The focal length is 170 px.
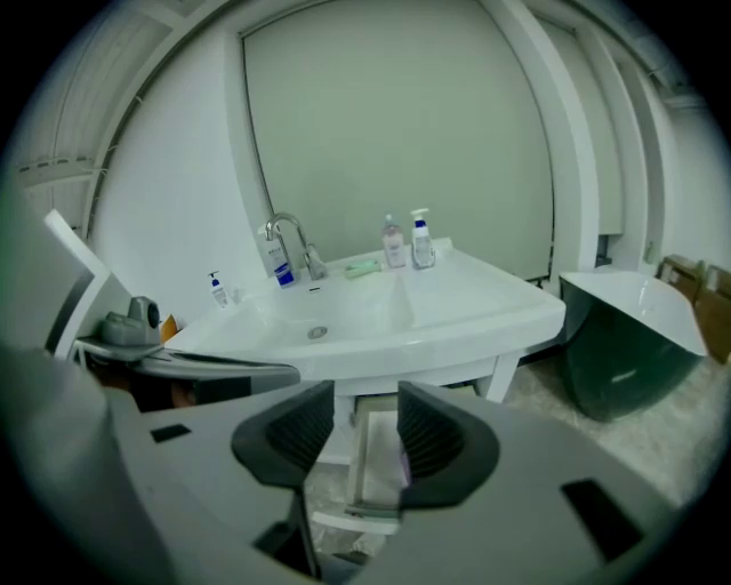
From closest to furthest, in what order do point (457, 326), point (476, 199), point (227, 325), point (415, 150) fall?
point (457, 326) → point (227, 325) → point (415, 150) → point (476, 199)

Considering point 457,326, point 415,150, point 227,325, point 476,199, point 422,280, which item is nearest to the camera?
point 457,326

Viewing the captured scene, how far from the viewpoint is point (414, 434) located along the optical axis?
83 millimetres

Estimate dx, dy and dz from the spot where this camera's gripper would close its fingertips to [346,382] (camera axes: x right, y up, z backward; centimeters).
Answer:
(-2.8, -9.6, -16.8)

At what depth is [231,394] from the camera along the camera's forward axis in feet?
0.231

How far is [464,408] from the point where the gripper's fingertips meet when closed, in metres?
0.067

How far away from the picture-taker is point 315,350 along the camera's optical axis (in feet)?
0.700

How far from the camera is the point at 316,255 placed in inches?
22.17

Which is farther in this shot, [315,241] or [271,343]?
[315,241]

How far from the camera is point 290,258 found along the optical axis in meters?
0.857

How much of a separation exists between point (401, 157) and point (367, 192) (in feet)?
0.735

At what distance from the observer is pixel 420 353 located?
188mm

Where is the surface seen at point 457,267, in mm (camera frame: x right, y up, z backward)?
(231, 69, -412)

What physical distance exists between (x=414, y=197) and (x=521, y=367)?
114.1cm

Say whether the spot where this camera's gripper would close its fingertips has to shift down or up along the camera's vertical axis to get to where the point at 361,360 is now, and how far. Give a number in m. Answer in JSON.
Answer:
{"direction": "down", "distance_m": 0.026}

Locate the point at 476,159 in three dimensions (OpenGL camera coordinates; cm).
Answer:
(51.2, 63.4, -60.5)

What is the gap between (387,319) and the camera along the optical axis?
0.503 metres

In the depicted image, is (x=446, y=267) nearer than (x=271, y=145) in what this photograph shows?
Yes

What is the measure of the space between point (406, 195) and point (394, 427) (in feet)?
2.778

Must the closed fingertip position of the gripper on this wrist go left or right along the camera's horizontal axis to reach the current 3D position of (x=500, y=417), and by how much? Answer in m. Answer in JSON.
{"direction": "right", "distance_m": 0.060}

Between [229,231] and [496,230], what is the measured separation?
129.0cm

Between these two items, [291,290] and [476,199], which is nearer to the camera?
[291,290]

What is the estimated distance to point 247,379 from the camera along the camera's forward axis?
0.264 ft

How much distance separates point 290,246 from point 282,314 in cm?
39.6

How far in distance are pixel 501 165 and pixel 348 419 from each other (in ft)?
3.867

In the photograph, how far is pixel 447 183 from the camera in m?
0.672

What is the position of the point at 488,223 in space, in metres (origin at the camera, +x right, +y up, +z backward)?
(0.606, 0.359, -0.728)
